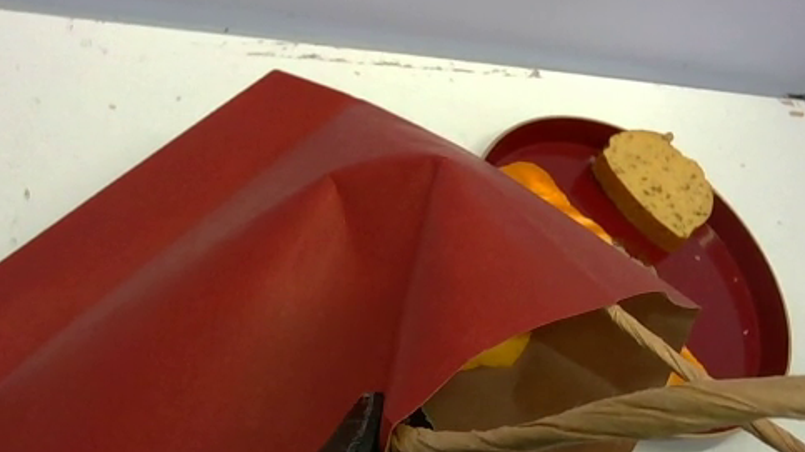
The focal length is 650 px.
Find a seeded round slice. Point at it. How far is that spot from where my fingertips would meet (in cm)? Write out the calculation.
Where the fingertips would meet: at (398, 404), depth ≈ 14.8 cm
Seeded round slice: at (655, 184), depth ≈ 57.0 cm
Forward = object depth - fingertip depth = 57.0 - 14.8 = 42.2 cm
Right of the fingertips ≈ 20.3 cm
Down from the fingertips ≈ -12.4 cm
Distance = √(forward² + right² + down²) = √(42.2² + 20.3² + (-12.4)²) = 48.4 cm
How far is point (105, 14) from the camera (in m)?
0.504
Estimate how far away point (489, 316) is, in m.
0.147
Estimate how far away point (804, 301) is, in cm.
62.2
